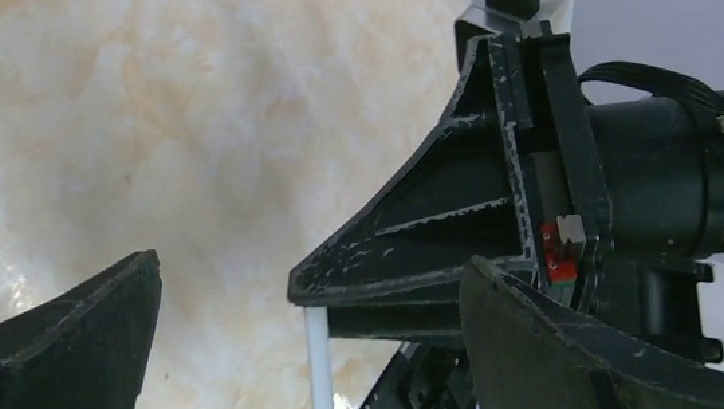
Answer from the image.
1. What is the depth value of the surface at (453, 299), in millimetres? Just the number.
191
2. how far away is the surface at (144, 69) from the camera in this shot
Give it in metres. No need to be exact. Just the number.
0.26
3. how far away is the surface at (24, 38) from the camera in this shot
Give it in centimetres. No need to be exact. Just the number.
22
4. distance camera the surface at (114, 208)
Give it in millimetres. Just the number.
238
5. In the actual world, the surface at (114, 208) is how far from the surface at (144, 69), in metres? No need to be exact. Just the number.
0.07
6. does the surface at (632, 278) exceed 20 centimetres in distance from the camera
yes
